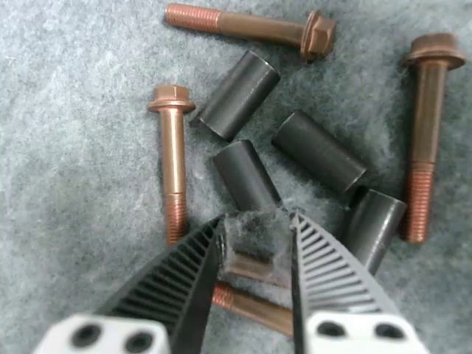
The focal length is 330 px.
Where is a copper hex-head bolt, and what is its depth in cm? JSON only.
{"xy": [313, 37], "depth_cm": 12.5}
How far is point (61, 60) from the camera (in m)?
0.17
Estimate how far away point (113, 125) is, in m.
0.16
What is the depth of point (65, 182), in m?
0.16
